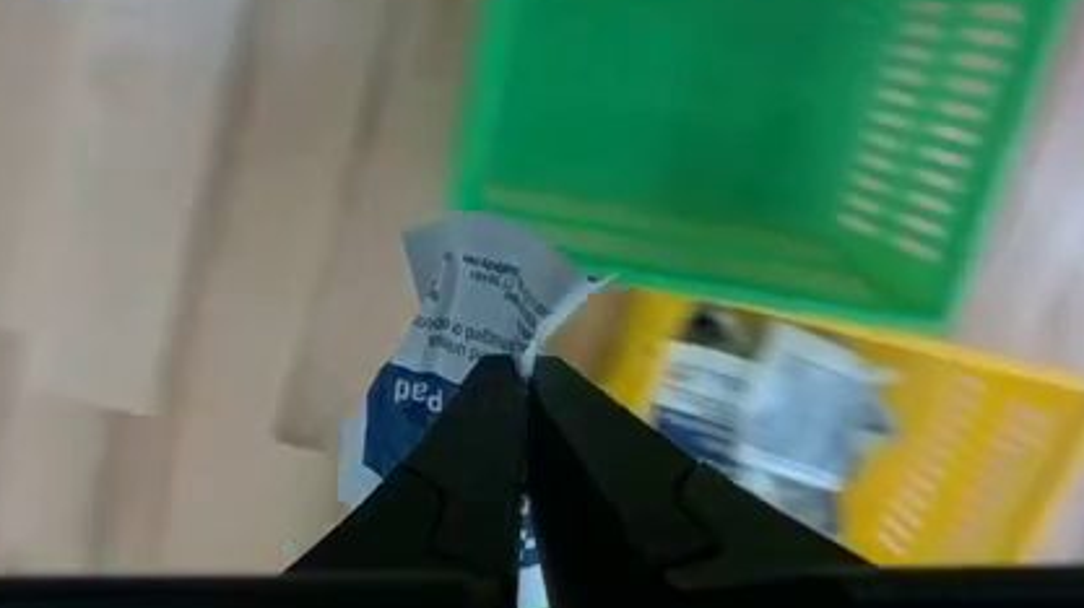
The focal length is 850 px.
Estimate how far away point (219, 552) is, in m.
0.325
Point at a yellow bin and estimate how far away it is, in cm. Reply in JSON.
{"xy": [957, 492], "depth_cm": 30.7}
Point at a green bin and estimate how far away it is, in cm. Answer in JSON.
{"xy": [770, 29], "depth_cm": 27.3}
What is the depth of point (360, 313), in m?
0.302
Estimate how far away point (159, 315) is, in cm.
29.7
